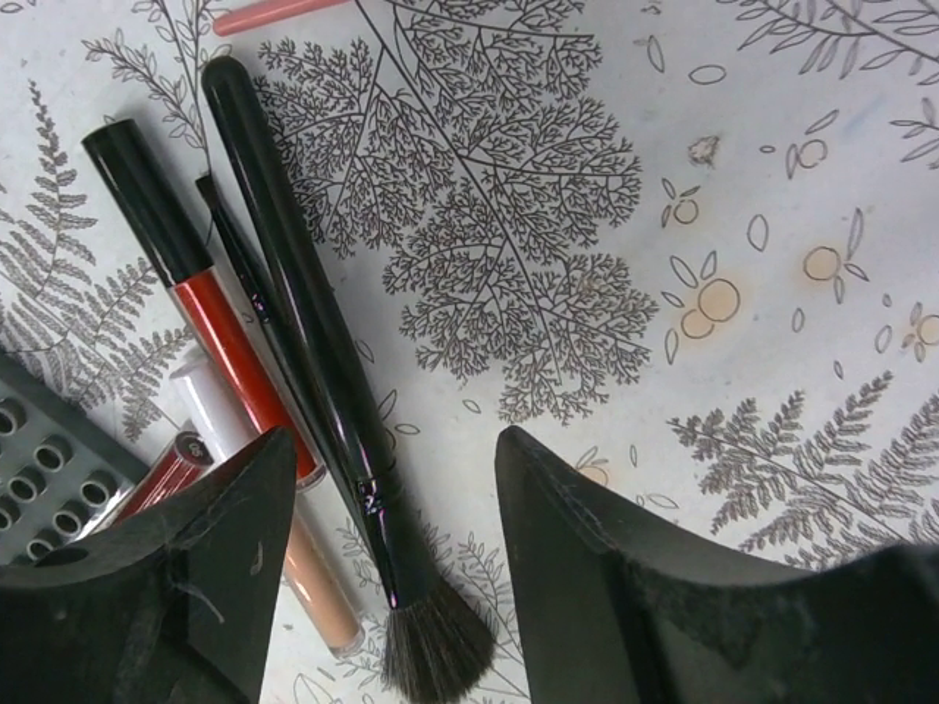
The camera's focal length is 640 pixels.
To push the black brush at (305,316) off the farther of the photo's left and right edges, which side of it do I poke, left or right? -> left
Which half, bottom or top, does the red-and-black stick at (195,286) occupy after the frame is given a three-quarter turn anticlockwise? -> top
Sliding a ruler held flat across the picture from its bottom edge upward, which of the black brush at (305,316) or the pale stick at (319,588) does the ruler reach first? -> the pale stick
